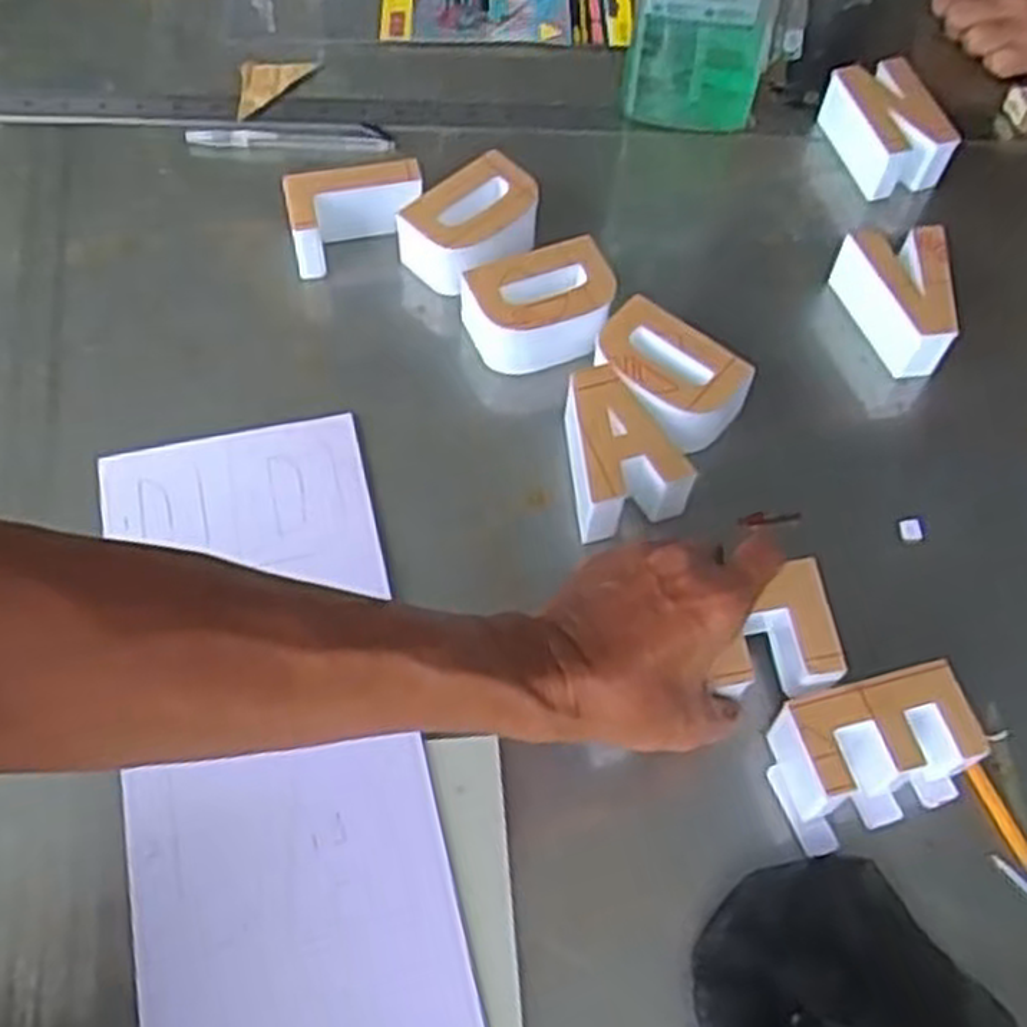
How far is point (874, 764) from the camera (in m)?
0.48
